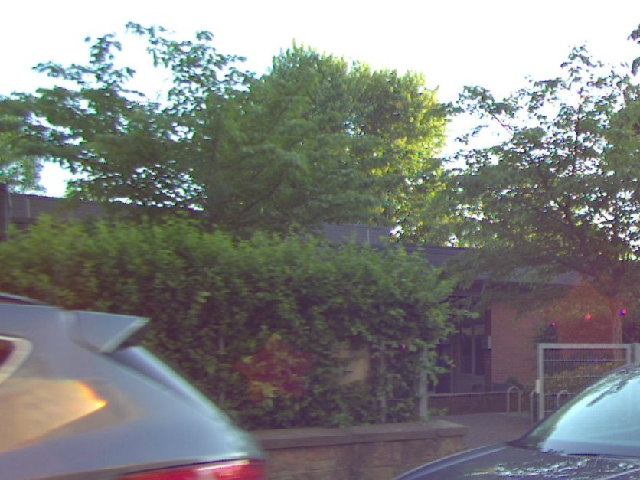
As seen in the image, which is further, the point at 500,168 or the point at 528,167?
the point at 500,168

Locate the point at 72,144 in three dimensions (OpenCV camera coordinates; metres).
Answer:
(-2.77, -1.02, 9.64)

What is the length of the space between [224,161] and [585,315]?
30.9 feet

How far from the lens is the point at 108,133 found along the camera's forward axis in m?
9.14

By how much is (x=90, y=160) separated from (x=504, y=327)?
13.0 meters

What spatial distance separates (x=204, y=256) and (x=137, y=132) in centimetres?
263

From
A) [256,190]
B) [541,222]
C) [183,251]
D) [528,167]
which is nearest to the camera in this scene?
[183,251]

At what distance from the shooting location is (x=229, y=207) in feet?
36.3

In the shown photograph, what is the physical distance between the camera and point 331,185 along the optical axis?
11927 mm

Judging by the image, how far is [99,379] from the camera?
2235 millimetres

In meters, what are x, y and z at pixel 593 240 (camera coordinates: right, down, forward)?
(4.85, -0.04, 12.90)

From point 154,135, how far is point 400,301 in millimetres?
3590

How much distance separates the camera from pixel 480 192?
1255cm

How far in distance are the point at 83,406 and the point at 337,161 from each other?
35.1 feet

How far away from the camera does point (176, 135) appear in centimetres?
982

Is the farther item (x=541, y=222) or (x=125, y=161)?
(x=541, y=222)

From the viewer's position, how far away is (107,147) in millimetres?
9387

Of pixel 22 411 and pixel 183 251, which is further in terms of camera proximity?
pixel 183 251

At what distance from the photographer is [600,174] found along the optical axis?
12442mm

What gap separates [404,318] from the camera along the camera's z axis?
8153mm

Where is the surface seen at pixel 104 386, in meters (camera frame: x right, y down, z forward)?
(-0.59, 0.40, 2.26)

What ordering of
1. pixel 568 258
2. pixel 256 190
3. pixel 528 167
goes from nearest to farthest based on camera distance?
pixel 256 190
pixel 528 167
pixel 568 258

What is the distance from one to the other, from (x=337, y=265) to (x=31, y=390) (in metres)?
6.02
